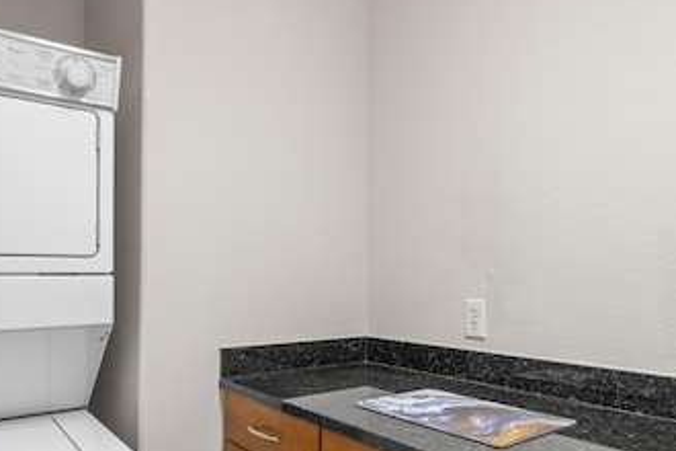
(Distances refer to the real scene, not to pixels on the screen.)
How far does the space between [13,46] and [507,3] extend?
4.49ft

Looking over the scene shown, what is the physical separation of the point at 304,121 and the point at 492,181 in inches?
28.5

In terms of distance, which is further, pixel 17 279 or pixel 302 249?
pixel 302 249

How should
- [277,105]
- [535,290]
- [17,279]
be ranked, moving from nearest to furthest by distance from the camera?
1. [17,279]
2. [535,290]
3. [277,105]

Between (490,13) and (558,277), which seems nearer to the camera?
(558,277)

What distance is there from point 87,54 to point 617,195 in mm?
1422

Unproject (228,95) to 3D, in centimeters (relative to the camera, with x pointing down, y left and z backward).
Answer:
(-42, 36, -178)

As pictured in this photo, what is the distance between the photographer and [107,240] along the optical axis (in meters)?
1.42

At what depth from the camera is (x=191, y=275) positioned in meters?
1.63

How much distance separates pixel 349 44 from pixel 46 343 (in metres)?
1.52

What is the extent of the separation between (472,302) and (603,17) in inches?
33.6

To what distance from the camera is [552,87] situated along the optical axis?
1.51m

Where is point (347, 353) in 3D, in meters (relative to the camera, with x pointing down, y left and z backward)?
(0.51, -0.04, -1.98)

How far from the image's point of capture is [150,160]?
1.59 metres

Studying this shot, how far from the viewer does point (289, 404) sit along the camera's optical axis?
51.3 inches

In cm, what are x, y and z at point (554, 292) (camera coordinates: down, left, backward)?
(19, -60, -145)

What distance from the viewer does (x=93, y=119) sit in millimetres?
1433

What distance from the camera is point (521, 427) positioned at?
1.10 m

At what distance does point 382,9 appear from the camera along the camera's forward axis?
7.01 ft

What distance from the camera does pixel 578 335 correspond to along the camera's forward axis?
4.56 feet

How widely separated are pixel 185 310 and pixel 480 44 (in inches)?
49.4

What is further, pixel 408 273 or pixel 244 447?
pixel 408 273

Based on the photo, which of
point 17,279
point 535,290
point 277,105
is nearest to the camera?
point 17,279
